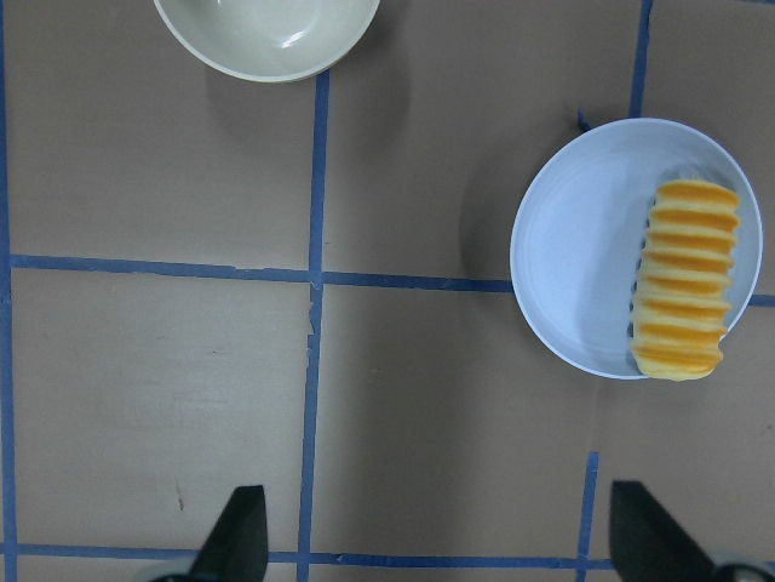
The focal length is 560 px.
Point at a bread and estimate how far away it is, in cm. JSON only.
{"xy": [679, 306], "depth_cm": 41.0}
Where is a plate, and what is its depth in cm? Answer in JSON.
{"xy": [579, 223], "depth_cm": 44.7}
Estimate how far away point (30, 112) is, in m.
0.419
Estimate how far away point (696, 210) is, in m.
0.411
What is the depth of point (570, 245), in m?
0.449
